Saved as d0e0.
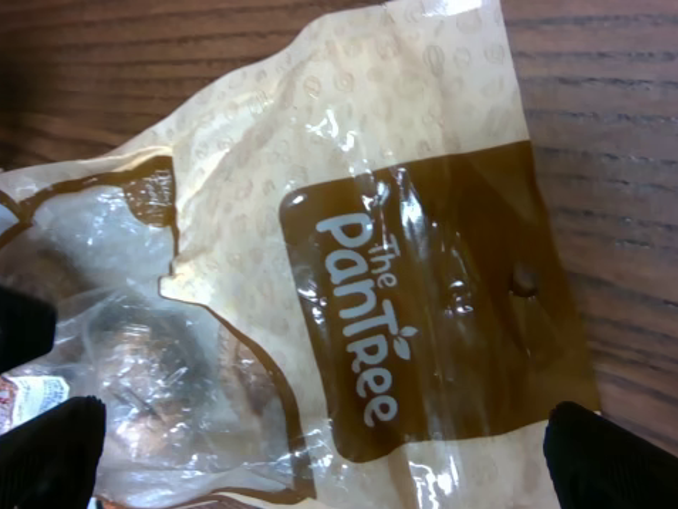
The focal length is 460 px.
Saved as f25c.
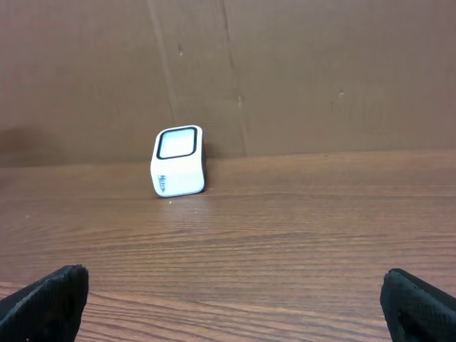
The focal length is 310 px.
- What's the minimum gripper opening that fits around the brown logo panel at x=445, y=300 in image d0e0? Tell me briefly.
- For the brown logo panel at x=445, y=300 in image d0e0, the width is 0.070 m.
